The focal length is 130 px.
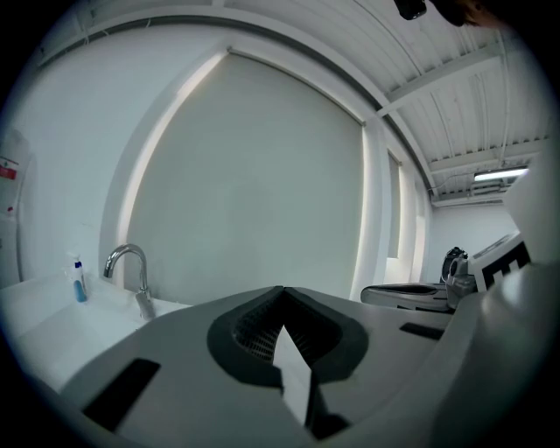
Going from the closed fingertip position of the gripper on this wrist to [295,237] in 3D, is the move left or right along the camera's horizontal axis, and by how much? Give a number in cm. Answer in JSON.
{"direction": "right", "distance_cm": 7.1}

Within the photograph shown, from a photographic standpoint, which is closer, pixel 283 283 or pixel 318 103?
pixel 283 283

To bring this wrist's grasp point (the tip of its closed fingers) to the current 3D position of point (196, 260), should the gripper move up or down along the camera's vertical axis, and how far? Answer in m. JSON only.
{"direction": "down", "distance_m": 0.113}

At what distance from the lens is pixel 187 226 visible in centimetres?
51.0

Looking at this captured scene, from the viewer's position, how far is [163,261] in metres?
0.455

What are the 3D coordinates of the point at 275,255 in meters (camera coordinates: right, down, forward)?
(-0.032, 0.168, 0.683)

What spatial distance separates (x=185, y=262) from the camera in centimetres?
49.7

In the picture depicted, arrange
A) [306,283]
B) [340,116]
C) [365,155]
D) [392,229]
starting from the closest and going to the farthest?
[306,283], [340,116], [365,155], [392,229]

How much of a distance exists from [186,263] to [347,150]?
4.554ft

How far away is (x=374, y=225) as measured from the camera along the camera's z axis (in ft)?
3.284

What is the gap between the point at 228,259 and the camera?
22.88 inches

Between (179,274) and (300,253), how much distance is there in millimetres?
627

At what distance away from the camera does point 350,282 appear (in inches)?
38.27

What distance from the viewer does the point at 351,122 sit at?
3.561 feet

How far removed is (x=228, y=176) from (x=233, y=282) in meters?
0.511

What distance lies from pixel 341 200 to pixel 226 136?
857mm

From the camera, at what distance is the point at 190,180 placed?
51.8cm

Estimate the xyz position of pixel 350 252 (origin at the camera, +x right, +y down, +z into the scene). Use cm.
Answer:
(54.8, 23.3, 96.5)

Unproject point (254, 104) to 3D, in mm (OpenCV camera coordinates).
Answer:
(-169, -741, 652)

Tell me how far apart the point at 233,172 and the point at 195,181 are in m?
0.182

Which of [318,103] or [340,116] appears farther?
[340,116]

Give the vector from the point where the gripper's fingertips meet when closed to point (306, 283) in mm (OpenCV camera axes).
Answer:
(150, 319, 660)

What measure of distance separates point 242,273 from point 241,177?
47.3cm

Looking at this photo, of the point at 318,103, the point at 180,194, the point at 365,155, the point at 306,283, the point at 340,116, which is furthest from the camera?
the point at 365,155

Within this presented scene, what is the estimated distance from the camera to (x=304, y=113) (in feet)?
2.679

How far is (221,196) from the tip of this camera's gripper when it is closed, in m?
0.575

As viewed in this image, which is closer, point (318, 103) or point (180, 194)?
point (180, 194)
